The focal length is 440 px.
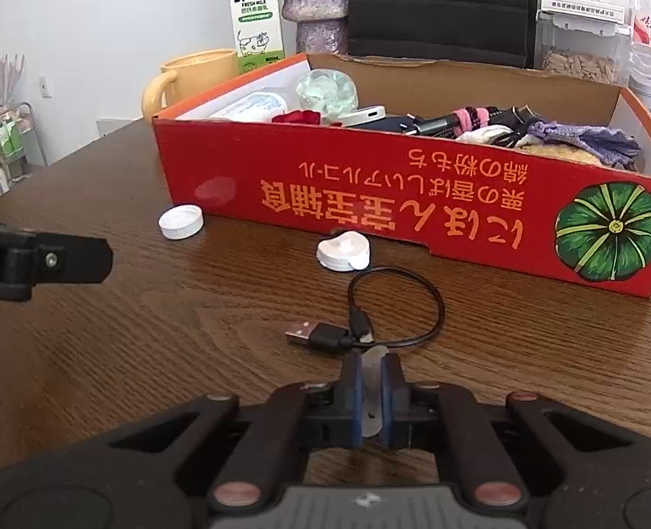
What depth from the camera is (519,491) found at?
2.09 inches

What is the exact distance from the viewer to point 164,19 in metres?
0.893

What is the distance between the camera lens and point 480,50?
0.499 metres

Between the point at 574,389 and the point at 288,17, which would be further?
the point at 288,17

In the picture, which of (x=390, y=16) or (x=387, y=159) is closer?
(x=387, y=159)

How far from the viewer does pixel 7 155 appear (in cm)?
134.7

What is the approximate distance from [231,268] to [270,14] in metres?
0.500

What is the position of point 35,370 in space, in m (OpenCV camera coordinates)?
(-0.157, 0.056, 0.196)

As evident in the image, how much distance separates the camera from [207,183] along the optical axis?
0.288m

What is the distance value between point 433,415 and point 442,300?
0.129 m

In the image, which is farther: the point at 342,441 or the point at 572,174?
the point at 572,174

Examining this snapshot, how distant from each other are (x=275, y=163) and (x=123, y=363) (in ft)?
0.454

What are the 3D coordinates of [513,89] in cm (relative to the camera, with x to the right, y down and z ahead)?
(17.3, -16.5, 36.6)

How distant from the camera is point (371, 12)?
0.551m

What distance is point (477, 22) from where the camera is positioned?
1.576 ft

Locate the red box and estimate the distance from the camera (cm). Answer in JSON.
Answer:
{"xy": [429, 210], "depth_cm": 22.8}

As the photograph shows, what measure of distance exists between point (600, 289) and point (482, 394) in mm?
103

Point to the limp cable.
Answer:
[399,306]

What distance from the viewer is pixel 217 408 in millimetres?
83
